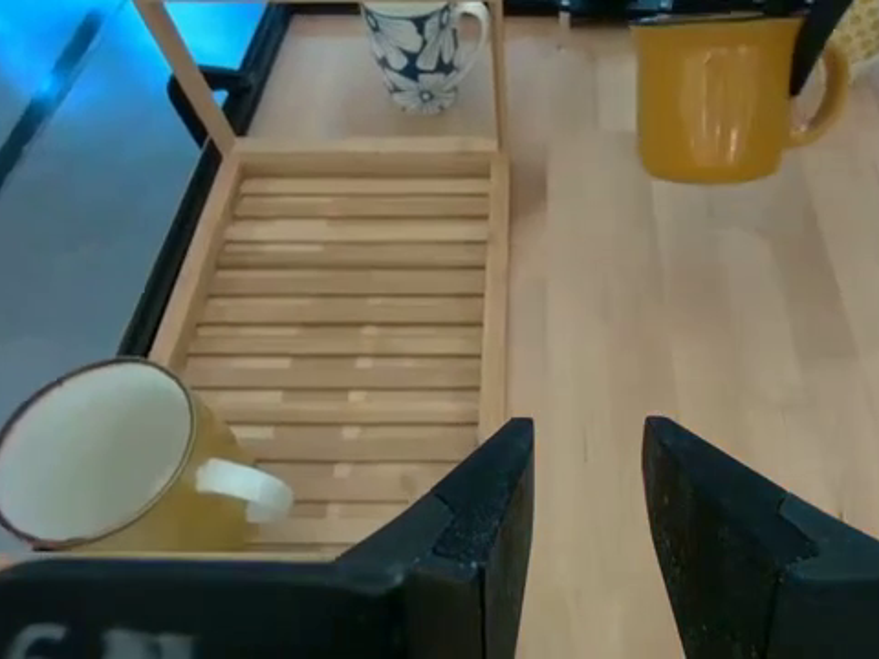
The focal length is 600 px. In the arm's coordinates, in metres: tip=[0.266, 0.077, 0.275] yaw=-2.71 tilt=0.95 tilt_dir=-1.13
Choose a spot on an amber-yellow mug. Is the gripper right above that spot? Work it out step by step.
Amber-yellow mug: pixel (718, 134)
Where the gripper would land: (559, 645)
Error right in the image ≈ 0.101 m
Error up in the image ≈ 0.255 m
Image right, in the arm's axes = (cos(yaw), sin(yaw)) = (cos(-2.71), sin(-2.71)) = (-0.908, -0.418)
Image up, in the arm's axes = (-sin(yaw), cos(yaw)) = (0.418, -0.908)
Move = error right × image right + error up × image up = 0.101 × (-0.908, -0.418) + 0.255 × (0.418, -0.908) = (0.015, -0.274) m
Target = tip + move = (0.266, 0.077) + (0.015, -0.274) = (0.281, -0.197) m
Distance to move = √(0.015² + (-0.274)²) = 0.274 m
Lined up (within 0.02 m)? 0.274 ≥ 0.02, so no
